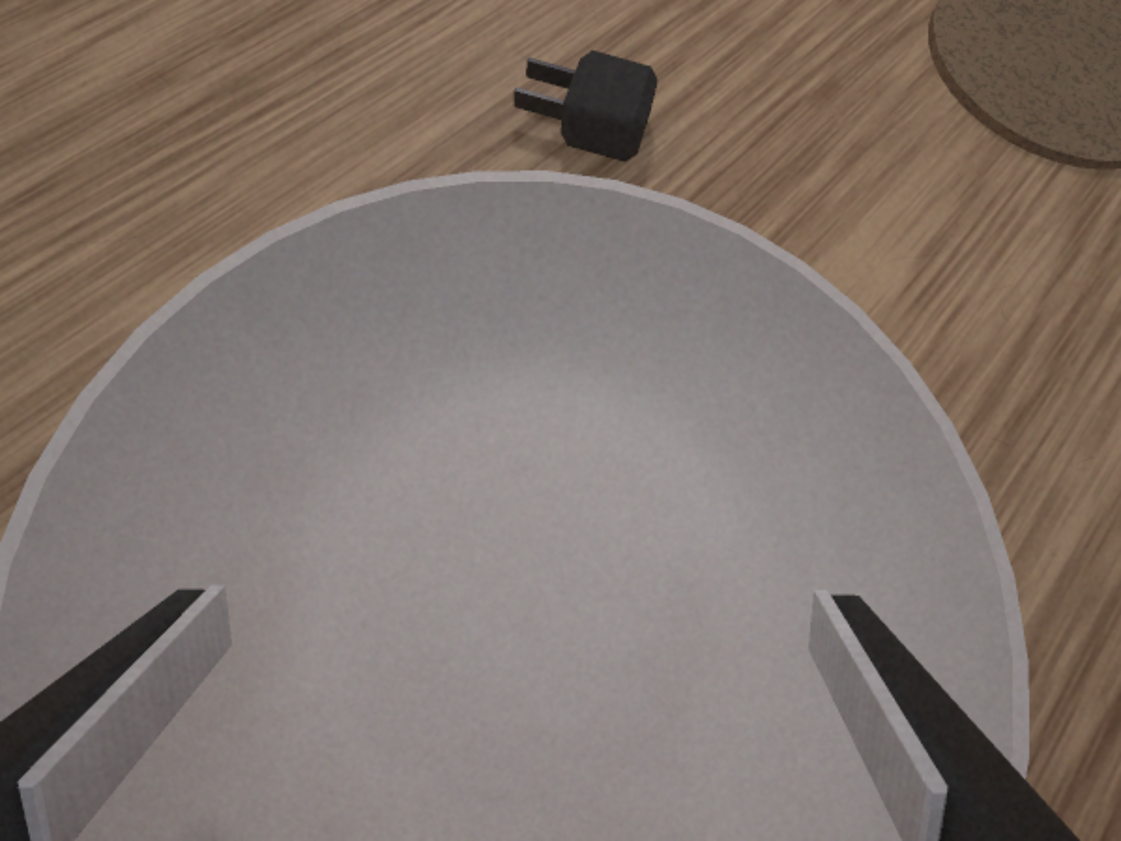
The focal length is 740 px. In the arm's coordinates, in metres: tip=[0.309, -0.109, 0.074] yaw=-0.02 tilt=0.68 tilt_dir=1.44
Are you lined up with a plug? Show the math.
Plug: at (596, 102)
Spot straight below the gripper: (517, 645)
Error right in the picture ≈ 0.014 m
Error up in the picture ≈ 0.143 m
Picture right, in the arm's axes = (cos(yaw), sin(yaw)) = (cos(-0.02), sin(-0.02)) = (1.000, -0.020)
Picture up, in the arm's axes = (-sin(yaw), cos(yaw)) = (0.020, 1.000)
Move = error right · picture right + error up · picture up = 0.014 · (1.000, -0.020) + 0.143 · (0.020, 1.000) = (0.017, 0.143) m
Goal = tip + move = (0.309, -0.109) + (0.017, 0.143) = (0.326, 0.034) m
Distance to move = √(0.017² + 0.143²) = 0.144 m
Lined up (within 0.02 m)? 0.144 ≥ 0.02, so no
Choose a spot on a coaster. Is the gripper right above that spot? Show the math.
Coaster: at (1060, 66)
Spot straight below the gripper: (517, 645)
Error right in the picture ≈ 0.177 m
Error up in the picture ≈ 0.195 m
Picture right, in the arm's axes = (cos(yaw), sin(yaw)) = (cos(-0.02), sin(-0.02)) = (1.000, -0.020)
Picture up, in the arm's axes = (-sin(yaw), cos(yaw)) = (0.020, 1.000)
Move = error right · picture right + error up · picture up = 0.177 · (1.000, -0.020) + 0.195 · (0.020, 1.000) = (0.181, 0.191) m
Goal = tip + move = (0.309, -0.109) + (0.181, 0.191) = (0.490, 0.082) m
Distance to move = √(0.181² + 0.191²) = 0.263 m
Lined up (within 0.02 m)? 0.263 ≥ 0.02, so no
